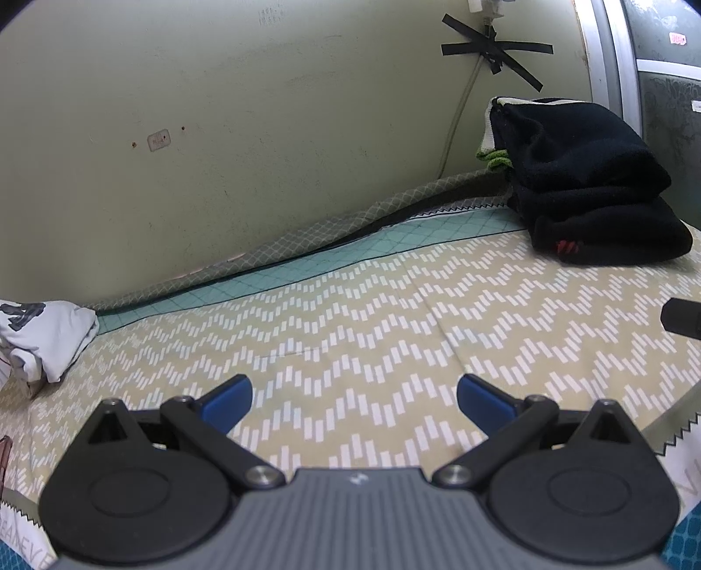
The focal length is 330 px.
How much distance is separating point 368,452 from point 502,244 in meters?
0.270

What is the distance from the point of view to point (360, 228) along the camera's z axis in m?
0.444

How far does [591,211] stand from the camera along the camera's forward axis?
252mm

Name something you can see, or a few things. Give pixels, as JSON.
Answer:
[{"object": "white printed garment", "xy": [42, 338]}]

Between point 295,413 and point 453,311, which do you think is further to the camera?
point 453,311

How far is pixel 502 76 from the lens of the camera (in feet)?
1.304

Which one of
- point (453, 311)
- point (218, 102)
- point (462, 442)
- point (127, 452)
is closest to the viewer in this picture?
point (127, 452)

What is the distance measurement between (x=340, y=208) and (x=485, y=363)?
0.350 m

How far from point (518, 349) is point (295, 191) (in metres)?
0.375

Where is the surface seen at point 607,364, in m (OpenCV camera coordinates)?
(0.165, 0.041, 0.164)

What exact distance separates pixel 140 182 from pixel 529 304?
526 millimetres

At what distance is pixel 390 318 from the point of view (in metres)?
0.261

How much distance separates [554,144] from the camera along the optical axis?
0.950 feet

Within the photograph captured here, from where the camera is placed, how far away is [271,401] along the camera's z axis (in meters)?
0.207

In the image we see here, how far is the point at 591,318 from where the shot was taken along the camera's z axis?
20.2 centimetres

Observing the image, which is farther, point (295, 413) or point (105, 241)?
point (105, 241)

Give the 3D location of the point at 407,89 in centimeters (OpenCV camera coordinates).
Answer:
(7.6, -30.9, 40.0)

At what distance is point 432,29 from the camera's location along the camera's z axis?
350 mm
